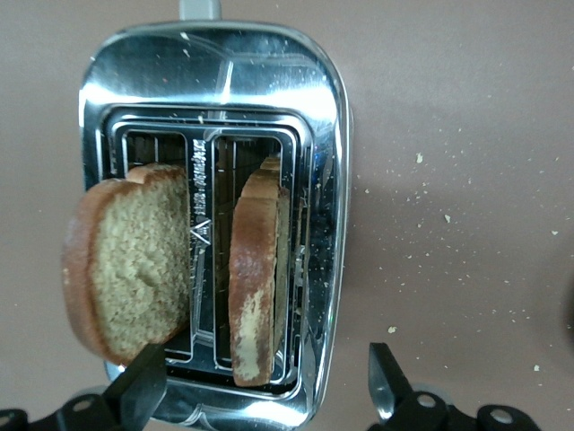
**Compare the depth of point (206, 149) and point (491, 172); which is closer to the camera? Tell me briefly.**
Point (206, 149) is closer.

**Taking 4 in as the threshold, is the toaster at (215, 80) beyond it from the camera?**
Yes

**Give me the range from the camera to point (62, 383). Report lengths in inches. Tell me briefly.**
19.2 in, roughly.

